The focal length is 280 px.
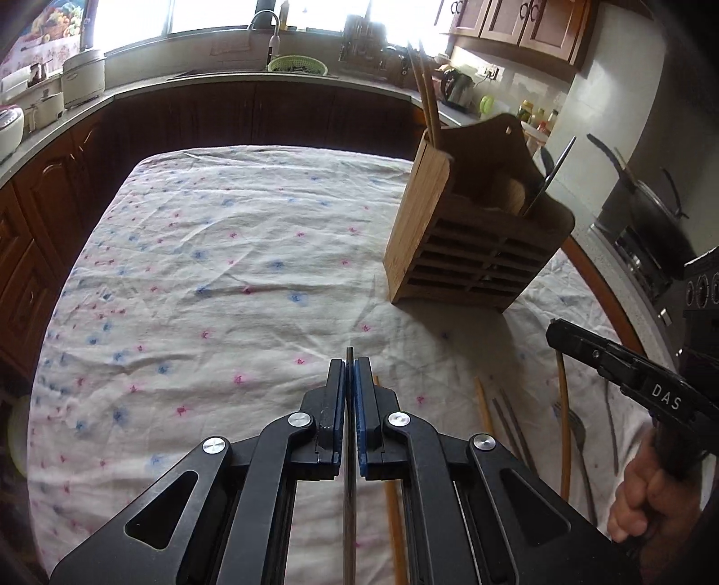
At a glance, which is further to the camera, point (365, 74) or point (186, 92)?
point (365, 74)

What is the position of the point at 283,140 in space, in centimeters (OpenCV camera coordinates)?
(-29.3, -72.4, 113.1)

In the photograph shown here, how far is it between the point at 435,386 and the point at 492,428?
6.4cm

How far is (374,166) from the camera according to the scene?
42.6 cm

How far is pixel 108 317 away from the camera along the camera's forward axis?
173 millimetres

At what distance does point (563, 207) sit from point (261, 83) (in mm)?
1206

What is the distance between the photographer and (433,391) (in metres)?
0.200

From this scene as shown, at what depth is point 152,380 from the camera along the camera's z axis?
0.156 meters

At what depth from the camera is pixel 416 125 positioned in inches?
41.02

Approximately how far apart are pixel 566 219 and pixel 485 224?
0.323ft

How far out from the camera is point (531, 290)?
1.040ft

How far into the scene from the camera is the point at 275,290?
0.230 metres

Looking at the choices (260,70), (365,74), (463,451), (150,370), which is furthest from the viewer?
(365,74)

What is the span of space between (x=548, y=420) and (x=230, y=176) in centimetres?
48.0

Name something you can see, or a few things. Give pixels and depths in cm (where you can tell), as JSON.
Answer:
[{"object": "thin dark metal chopstick", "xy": [349, 472]}, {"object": "white floral cloth", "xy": [215, 279], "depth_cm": 22.2}, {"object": "fork", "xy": [577, 427]}]

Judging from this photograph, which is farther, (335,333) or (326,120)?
(326,120)

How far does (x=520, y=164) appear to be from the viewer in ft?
0.655

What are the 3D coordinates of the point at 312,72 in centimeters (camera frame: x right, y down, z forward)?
(-17.1, -113.6, 107.5)
